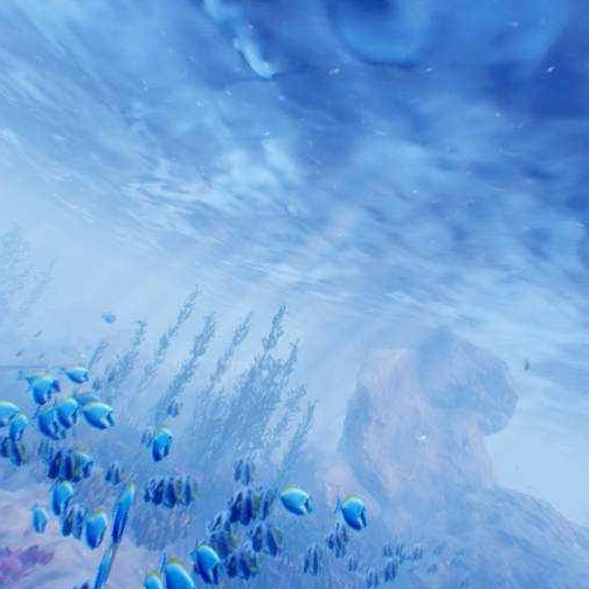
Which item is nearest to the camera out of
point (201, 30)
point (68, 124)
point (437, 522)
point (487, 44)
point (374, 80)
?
point (487, 44)

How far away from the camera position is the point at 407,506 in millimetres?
18447

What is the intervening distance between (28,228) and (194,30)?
79.9 m

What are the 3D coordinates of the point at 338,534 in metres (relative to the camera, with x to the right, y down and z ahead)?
(0.95, 4.99, 7.86)

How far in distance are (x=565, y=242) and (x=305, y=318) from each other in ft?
99.1

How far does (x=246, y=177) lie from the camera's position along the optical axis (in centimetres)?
1603

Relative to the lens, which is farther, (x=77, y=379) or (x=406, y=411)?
(x=406, y=411)

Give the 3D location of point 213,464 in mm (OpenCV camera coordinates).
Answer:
(-3143, 6733, 15388)

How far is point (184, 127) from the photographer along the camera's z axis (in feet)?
47.8

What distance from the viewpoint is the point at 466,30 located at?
6612 millimetres

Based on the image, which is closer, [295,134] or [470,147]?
[470,147]

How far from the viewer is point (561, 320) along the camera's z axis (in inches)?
601

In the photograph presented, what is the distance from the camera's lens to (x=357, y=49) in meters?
8.05

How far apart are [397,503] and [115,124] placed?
21971 millimetres

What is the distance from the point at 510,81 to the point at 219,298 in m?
48.9

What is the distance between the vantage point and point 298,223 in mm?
18072

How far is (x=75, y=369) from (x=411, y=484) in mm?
17839

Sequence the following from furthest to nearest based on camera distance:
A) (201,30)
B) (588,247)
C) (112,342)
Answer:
(112,342) > (588,247) > (201,30)

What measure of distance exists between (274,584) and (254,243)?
17.3 metres

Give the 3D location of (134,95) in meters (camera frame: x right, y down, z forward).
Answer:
(-5.73, -7.28, 13.99)

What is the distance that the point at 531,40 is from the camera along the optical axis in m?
6.23

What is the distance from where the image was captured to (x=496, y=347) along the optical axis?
22093 millimetres

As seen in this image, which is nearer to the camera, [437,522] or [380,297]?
[437,522]
